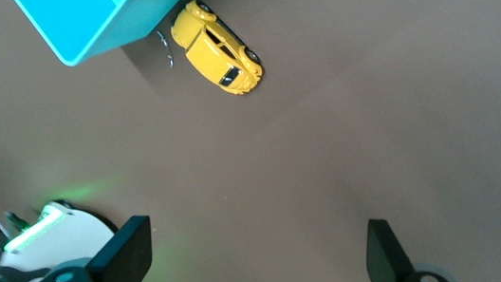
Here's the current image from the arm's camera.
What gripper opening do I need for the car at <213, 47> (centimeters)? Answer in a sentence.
The span of the car at <213, 47> from edge to edge is 5.3 centimetres.
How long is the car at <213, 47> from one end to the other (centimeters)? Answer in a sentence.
Measured along its longest side, the car at <213, 47> is about 10.6 centimetres.
